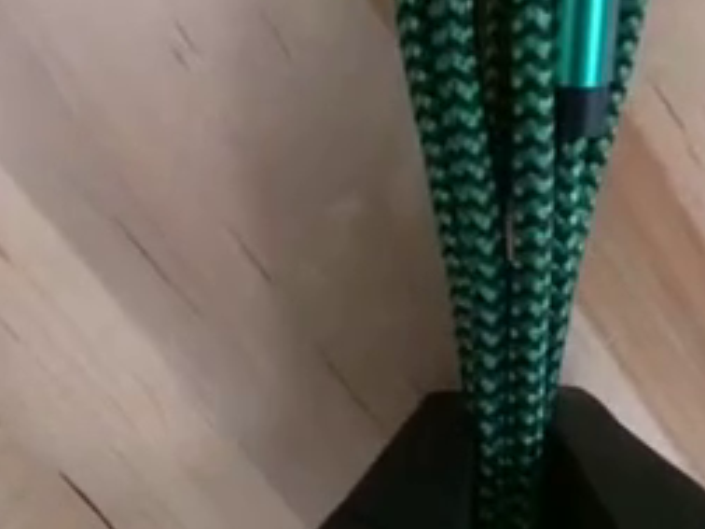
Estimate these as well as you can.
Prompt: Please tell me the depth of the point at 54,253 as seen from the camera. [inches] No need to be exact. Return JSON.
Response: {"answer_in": 4}

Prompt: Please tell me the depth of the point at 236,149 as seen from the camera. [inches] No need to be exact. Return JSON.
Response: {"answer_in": 4}

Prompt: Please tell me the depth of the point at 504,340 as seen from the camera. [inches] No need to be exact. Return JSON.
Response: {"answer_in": 3}

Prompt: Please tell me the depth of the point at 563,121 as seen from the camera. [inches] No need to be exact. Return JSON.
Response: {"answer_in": 3}

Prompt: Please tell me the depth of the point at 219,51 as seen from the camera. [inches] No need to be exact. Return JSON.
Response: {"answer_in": 3}

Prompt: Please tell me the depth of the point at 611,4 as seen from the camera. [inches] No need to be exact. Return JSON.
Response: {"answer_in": 3}

